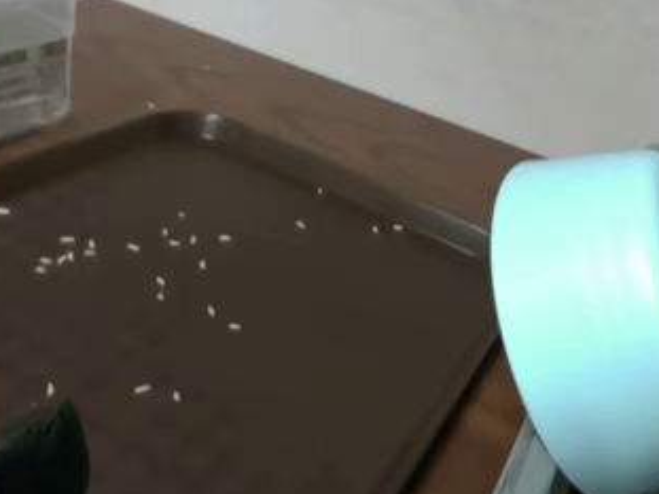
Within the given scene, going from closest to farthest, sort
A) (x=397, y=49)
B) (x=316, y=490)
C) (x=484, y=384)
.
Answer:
(x=316, y=490) → (x=484, y=384) → (x=397, y=49)

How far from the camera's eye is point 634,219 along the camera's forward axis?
0.184 metres

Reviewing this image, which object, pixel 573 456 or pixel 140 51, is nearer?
pixel 573 456

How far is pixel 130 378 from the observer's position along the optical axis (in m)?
0.327

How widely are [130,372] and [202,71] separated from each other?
15.04 inches

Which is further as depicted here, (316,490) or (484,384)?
(484,384)

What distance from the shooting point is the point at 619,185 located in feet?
0.639

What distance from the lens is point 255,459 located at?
299mm

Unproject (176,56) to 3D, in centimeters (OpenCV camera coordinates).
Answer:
(-13.9, -17.9, 66.3)

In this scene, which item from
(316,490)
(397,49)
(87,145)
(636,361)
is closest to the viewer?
(636,361)

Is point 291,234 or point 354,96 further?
point 354,96

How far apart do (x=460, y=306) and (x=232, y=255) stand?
0.447 feet

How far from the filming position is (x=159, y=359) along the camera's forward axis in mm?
339

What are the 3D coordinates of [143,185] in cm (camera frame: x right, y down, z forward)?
(-11.6, -4.0, 46.1)

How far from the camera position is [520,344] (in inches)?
7.29

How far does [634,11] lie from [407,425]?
39.2 centimetres

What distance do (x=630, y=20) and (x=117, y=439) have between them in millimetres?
473

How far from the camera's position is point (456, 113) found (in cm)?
63.0

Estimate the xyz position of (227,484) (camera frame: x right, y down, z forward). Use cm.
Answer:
(-3.8, 9.3, 28.8)

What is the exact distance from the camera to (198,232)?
1.401ft

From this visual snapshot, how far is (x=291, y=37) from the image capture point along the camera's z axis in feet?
2.242

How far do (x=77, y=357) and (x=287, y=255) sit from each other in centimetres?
13.1

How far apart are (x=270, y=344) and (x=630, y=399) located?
0.691 feet
